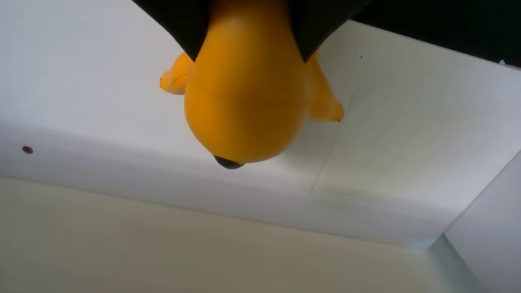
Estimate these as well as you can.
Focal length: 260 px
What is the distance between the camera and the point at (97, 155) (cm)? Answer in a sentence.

Along the camera's viewing axis, the point at (97, 155) is 22.1 cm out.

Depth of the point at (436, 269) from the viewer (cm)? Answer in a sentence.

The point at (436, 269) lies at roughly 25.9 cm from the camera.

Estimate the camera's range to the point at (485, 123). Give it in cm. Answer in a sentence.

The scene depth at the point at (485, 123) is 20.8 cm.

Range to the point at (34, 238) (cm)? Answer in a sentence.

The distance from the camera to the point at (34, 238) is 19.6 cm.

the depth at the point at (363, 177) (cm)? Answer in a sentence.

From where the picture was taken, the point at (363, 177) is about 23.7 cm away.

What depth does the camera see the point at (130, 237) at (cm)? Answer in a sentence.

The point at (130, 237) appears at a camera distance of 21.5 cm.

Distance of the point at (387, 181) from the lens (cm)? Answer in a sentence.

The point at (387, 181) has a depth from the camera of 23.9 cm.

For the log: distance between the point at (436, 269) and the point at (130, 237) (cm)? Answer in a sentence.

The estimated distance from the point at (130, 237) to the point at (436, 269) is 28.8 cm.

